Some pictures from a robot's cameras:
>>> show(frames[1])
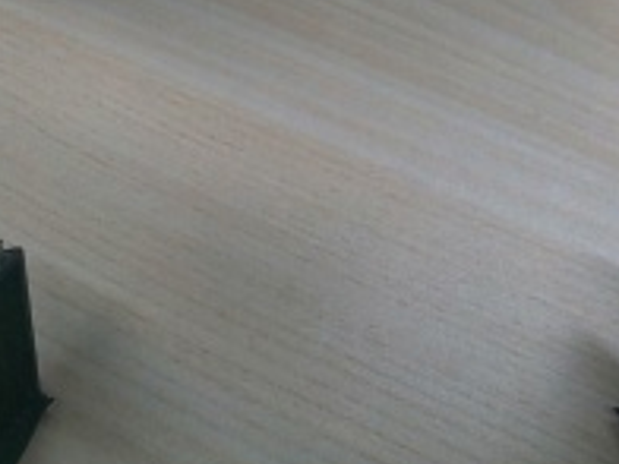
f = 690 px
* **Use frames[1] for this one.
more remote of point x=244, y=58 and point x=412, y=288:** point x=244, y=58
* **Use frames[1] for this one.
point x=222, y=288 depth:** 106mm
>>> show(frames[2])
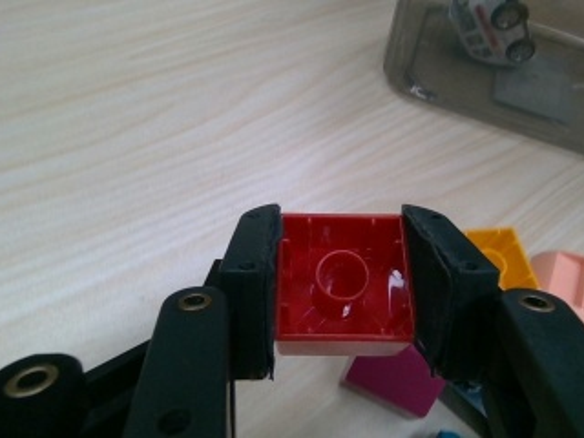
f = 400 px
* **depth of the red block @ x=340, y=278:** 98mm
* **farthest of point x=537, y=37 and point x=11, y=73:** point x=537, y=37
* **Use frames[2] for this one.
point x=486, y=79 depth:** 257mm
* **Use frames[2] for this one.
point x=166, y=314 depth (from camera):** 69mm
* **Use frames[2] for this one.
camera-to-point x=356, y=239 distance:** 106mm
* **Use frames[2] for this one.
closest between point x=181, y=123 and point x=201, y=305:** point x=201, y=305
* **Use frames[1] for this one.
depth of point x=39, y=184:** 113mm
